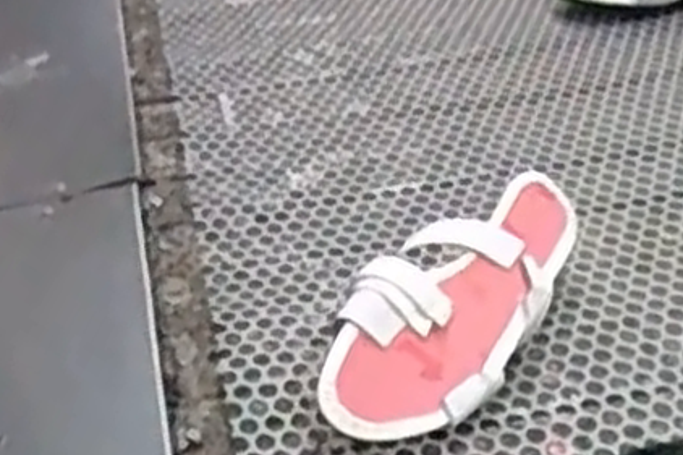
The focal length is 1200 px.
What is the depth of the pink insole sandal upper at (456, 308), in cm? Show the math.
Edges: (529, 170), (361, 441)
Physical size ~ 19.4 cm
Apparent size = sqrt((529 - 361)**2 + (441 - 170)**2) = 319 px
Depth = focal length * physical size / apparent size = 1200 * 19.4 / 319 = 73.0 cm
